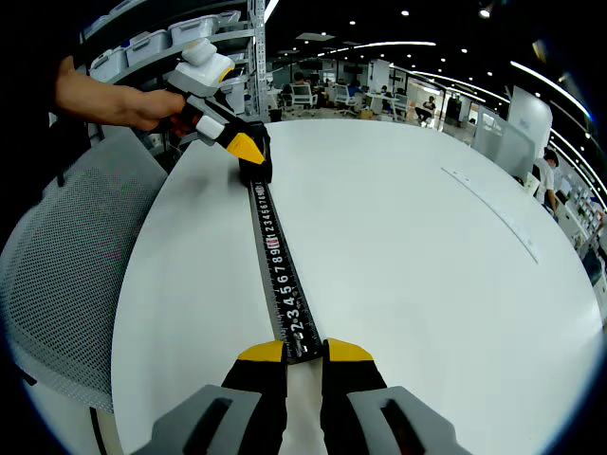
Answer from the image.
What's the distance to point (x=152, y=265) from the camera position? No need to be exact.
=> 17cm
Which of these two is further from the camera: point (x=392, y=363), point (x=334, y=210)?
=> Point (x=334, y=210)
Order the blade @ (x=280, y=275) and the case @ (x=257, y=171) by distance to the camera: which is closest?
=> The blade
